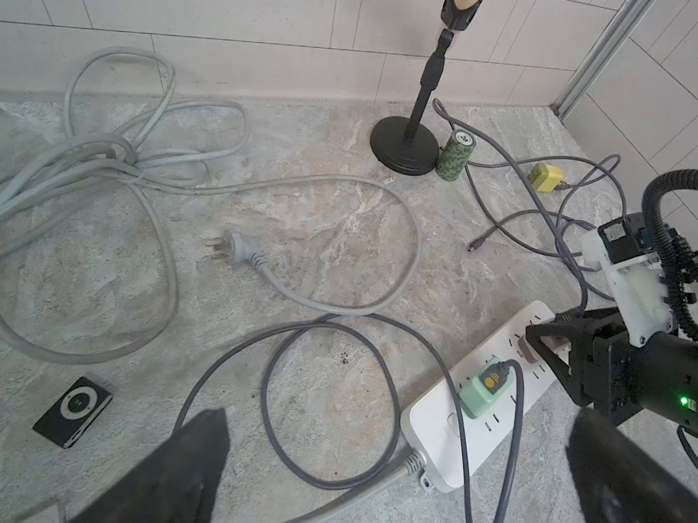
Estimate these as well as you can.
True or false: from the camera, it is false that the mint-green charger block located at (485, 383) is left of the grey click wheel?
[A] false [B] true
B

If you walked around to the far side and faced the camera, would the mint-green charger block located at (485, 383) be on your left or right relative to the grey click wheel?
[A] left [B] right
A

